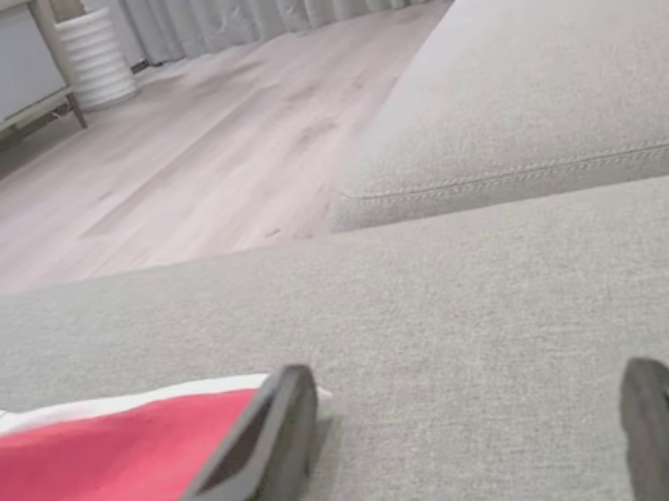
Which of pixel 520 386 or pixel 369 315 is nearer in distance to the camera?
pixel 520 386

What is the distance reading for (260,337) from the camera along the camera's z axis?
0.344m

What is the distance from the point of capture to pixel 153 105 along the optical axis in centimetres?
317.1

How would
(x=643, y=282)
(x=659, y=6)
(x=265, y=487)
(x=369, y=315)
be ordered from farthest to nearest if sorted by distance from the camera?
(x=659, y=6) → (x=369, y=315) → (x=643, y=282) → (x=265, y=487)

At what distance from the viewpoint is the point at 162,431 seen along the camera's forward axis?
9.73 inches

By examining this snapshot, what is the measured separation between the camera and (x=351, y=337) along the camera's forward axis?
12.46 inches

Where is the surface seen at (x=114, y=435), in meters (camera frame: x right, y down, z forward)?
(-0.068, 0.059, 0.247)

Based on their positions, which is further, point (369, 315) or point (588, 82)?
point (588, 82)

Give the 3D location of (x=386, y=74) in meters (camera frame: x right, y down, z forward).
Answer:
(0.176, -0.567, 2.533)

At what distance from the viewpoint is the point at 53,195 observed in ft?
7.748

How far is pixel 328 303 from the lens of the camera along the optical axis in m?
0.356

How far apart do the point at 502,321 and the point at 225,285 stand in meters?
0.182

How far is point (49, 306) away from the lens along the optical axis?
0.489m

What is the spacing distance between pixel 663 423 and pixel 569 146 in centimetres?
51.0

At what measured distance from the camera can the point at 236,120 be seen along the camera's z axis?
2.560 m

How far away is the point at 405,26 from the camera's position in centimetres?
322.2

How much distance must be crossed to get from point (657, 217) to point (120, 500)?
0.841 ft

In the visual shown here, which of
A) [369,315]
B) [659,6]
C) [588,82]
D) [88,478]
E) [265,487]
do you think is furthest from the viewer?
[659,6]

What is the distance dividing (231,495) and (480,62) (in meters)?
0.732

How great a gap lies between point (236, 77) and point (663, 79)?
2.783 meters

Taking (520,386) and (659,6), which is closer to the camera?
(520,386)

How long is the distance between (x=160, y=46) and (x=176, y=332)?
4.012m

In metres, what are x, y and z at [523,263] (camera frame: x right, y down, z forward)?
(0.084, 0.006, 0.332)
